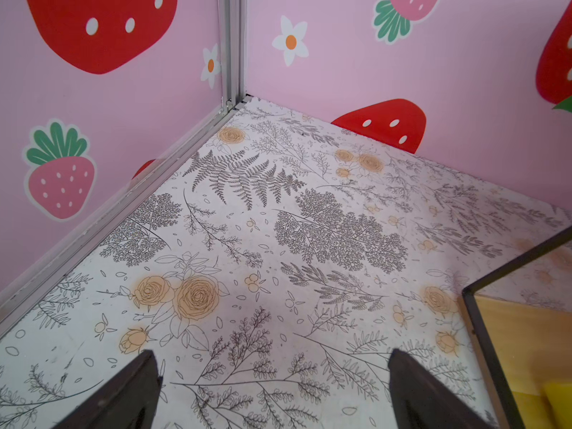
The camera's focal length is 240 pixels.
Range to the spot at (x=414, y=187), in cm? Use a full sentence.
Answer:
The depth of the spot at (x=414, y=187) is 34.7 centimeters.
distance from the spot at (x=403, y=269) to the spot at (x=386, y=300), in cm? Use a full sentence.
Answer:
In the real scene, the spot at (x=403, y=269) and the spot at (x=386, y=300) are separated by 4.4 centimeters, point to point.
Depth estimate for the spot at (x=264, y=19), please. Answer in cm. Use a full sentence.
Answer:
The distance from the camera to the spot at (x=264, y=19) is 36.9 centimeters.
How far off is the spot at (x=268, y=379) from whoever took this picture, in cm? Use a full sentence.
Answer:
The spot at (x=268, y=379) has a depth from the camera of 18.1 centimeters.
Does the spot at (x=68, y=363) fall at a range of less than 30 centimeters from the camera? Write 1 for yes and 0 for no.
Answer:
1
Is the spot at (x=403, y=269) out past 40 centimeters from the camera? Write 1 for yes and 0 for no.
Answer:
0
